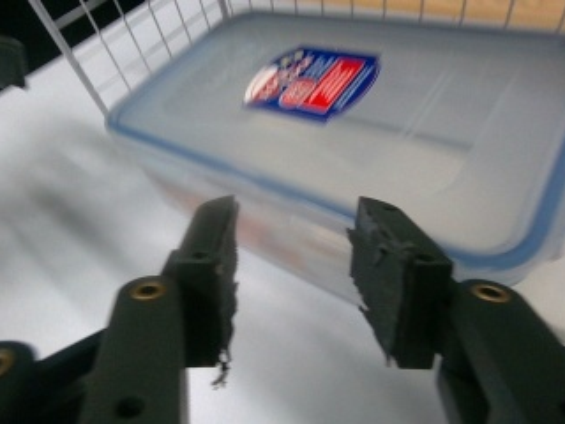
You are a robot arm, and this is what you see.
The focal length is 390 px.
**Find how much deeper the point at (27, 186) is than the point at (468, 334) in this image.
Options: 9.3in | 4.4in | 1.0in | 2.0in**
9.3in

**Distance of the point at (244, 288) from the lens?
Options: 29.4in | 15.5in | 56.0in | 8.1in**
8.1in

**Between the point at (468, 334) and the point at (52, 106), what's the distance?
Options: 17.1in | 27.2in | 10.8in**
17.1in

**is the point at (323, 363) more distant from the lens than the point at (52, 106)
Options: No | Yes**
No

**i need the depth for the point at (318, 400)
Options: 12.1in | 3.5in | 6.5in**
6.5in

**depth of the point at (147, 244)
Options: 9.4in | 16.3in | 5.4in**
9.4in

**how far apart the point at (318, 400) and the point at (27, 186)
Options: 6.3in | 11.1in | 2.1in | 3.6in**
11.1in

